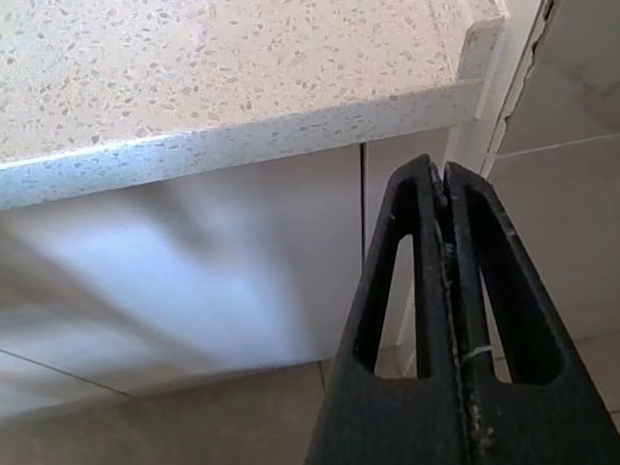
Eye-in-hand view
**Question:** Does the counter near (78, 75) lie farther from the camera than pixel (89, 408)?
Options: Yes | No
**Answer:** No

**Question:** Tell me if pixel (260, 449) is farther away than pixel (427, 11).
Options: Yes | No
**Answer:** Yes

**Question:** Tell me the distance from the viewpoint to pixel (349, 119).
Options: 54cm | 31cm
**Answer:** 31cm

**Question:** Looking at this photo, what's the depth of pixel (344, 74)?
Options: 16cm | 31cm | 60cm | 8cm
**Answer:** 31cm

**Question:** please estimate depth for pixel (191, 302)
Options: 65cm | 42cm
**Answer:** 65cm

